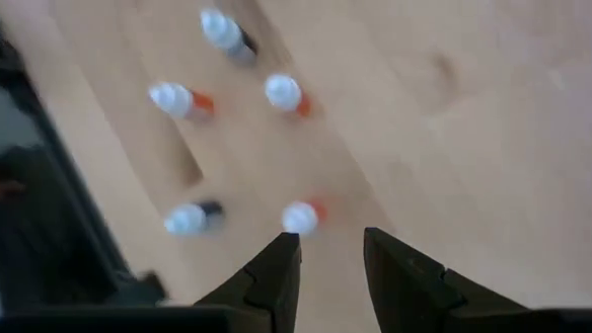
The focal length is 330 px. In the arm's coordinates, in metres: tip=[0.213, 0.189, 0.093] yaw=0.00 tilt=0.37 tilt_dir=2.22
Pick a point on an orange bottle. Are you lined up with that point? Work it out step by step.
Orange bottle: at (300, 215)
Spot straight below the gripper: (353, 203)
Gap right in the picture ≈ -0.025 m
Gap up in the picture ≈ -0.002 m
Picture right, in the arm's axes = (cos(yaw), sin(yaw)) = (cos(0.00), sin(0.00)) = (1.000, 0.000)
Picture up, in the arm's axes = (-sin(yaw), cos(yaw)) = (0.000, 1.000)
Move = gap right × picture right + gap up × picture up = -0.025 × (1.000, 0.000) + (-0.002) × (0.000, 1.000) = (-0.025, -0.002) m
Target = tip + move = (0.213, 0.189) + (-0.025, -0.002) = (0.188, 0.187) m
Length of the move = √((-0.025)² + (-0.002)²) = 0.025 m
Lined up (within 0.02 m)? 0.025 ≥ 0.02, so no
